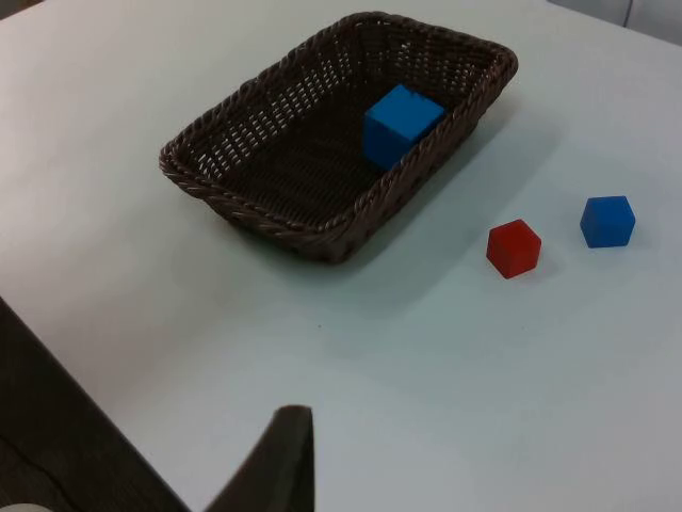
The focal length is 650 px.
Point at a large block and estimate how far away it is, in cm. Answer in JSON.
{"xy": [403, 125], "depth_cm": 53.4}
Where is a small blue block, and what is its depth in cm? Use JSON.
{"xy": [607, 221], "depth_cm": 49.8}
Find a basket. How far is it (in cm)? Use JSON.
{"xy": [265, 160], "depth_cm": 59.8}
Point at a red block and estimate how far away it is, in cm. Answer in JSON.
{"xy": [514, 246], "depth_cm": 48.6}
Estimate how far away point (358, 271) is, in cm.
51.7
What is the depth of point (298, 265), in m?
0.525
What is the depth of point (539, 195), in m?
0.560
